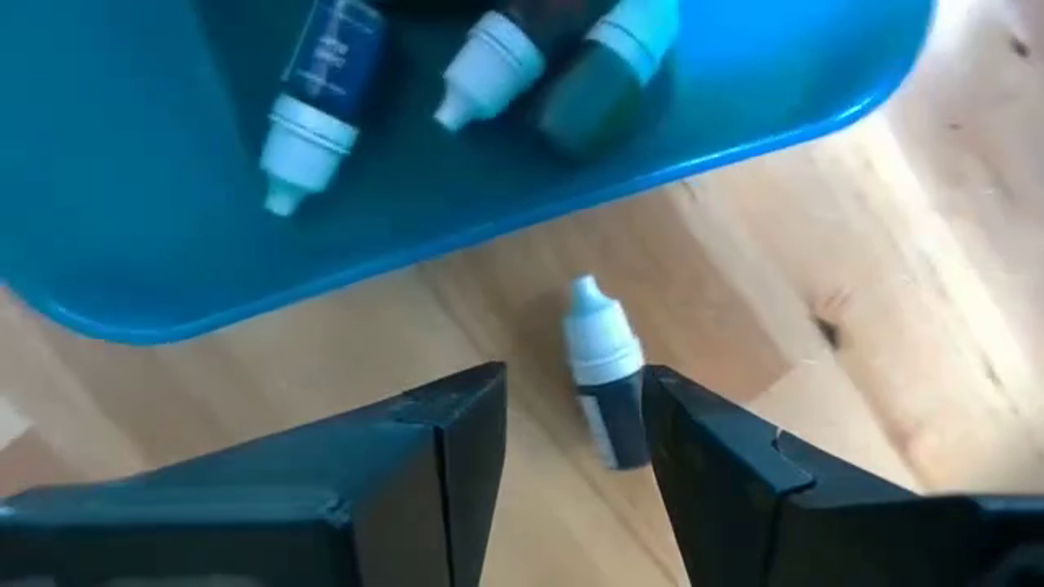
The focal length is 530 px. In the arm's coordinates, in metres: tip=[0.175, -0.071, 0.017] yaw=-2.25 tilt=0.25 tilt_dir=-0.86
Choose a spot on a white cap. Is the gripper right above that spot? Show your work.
White cap: pixel (604, 338)
Where the gripper would land: (569, 357)
Offset right in the image: about 0.008 m
Offset up in the image: about 0.005 m
Image right, in the arm's axes = (cos(yaw), sin(yaw)) = (cos(-2.25), sin(-2.25)) = (-0.628, -0.778)
Image up, in the arm's axes = (-sin(yaw), cos(yaw)) = (0.778, -0.628)
Move = offset right * image right + offset up * image up = 0.008 * (-0.628, -0.778) + 0.005 * (0.778, -0.628) = (-0.001, -0.009) m
New position = tip + move = (0.175, -0.071) + (-0.001, -0.009) = (0.174, -0.080) m
Length of the move = sqrt((-0.001)^2 + (-0.009)^2) = 0.009 m
Lined up (within 0.02 m)? 0.009 < 0.02, so yes
